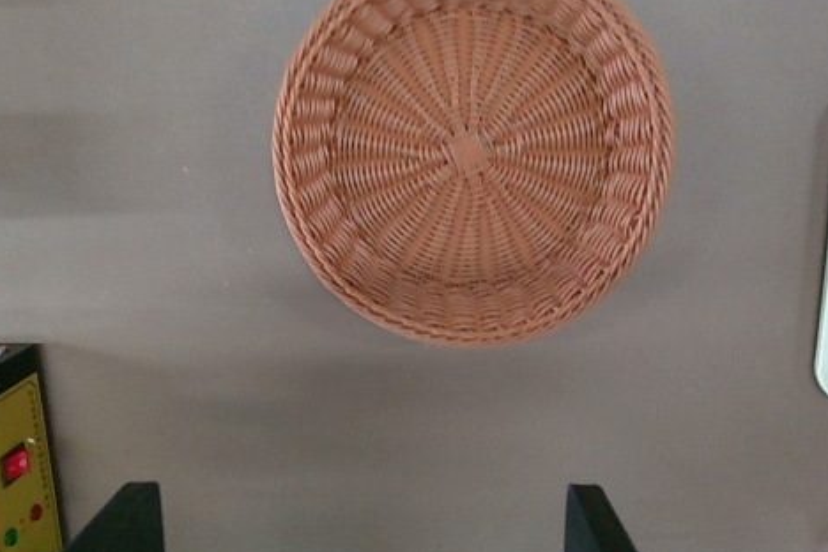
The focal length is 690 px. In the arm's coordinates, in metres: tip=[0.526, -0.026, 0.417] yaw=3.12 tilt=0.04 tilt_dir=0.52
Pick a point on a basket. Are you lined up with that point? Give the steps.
Basket: pixel (473, 142)
Where the gripper would land: (420, 246)
Offset right in the image ≈ 0.043 m
Offset up in the image ≈ 0.083 m
Image right, in the arm's axes = (cos(yaw), sin(yaw)) = (cos(3.12), sin(3.12)) = (-1.000, 0.022)
Image up, in the arm's axes = (-sin(yaw), cos(yaw)) = (-0.022, -1.000)
Move = offset right × image right + offset up × image up = 0.043 × (-1.000, 0.022) + 0.083 × (-0.022, -1.000) = (-0.045, -0.082) m
New position = tip + move = (0.526, -0.026) + (-0.045, -0.082) = (0.481, -0.108) m
Distance to move = √((-0.045)² + (-0.082)²) = 0.094 m
Lined up (within 0.02 m)? 0.094 ≥ 0.02, so no
